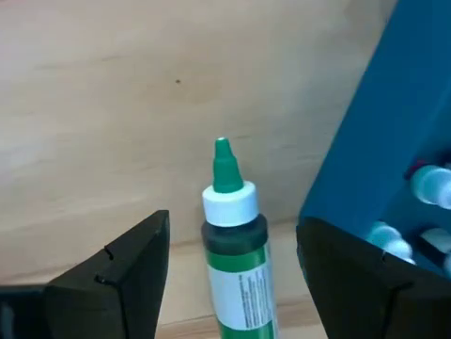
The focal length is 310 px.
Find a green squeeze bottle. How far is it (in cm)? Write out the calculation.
Location: (235, 226)
Edges: (204, 242), (267, 235)
Span in the image = sqrt((267 - 204)^2 + (242 - 235)^2) = 63 px
Real span ≈ 3.2 cm
Distance from the camera = focal length * real span / span in the image = 310 * 3.2 / 63 = 15.7 cm
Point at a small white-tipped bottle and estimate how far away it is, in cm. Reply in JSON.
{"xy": [442, 189], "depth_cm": 13.5}
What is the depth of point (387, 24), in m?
0.147
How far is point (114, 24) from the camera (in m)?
0.146
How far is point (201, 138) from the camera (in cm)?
16.3
